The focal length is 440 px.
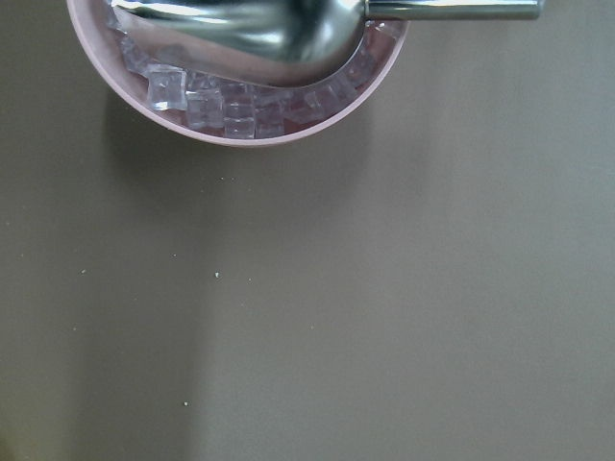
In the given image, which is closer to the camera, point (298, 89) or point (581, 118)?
point (298, 89)

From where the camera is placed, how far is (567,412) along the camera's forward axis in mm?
361

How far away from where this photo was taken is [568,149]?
370 millimetres

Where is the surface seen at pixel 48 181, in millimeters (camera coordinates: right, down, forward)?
(-195, -35, 332)

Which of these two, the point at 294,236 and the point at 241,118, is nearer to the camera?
the point at 241,118

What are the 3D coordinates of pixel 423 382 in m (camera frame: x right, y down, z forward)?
(0.091, 0.122, 0.351)

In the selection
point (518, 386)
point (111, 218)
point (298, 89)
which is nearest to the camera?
point (298, 89)

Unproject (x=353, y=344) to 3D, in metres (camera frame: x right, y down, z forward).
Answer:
(0.035, 0.090, 0.348)

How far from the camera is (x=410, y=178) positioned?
0.358m

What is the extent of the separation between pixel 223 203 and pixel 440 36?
0.733 ft

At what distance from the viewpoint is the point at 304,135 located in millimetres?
256

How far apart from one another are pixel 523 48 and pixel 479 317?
0.227 m

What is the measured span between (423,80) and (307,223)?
0.151 meters

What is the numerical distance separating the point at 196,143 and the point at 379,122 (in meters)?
0.145

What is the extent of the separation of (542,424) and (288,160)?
0.969 ft

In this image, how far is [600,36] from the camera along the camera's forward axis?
0.377 metres

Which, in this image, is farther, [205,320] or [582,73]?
[582,73]

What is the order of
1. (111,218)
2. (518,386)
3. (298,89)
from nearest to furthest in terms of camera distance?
1. (298,89)
2. (111,218)
3. (518,386)

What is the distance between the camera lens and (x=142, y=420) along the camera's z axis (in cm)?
33.2

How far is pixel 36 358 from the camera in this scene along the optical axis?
1.071 ft

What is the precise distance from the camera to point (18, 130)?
0.332 metres

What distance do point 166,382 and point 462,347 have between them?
23.2 centimetres

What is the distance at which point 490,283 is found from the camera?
360 millimetres
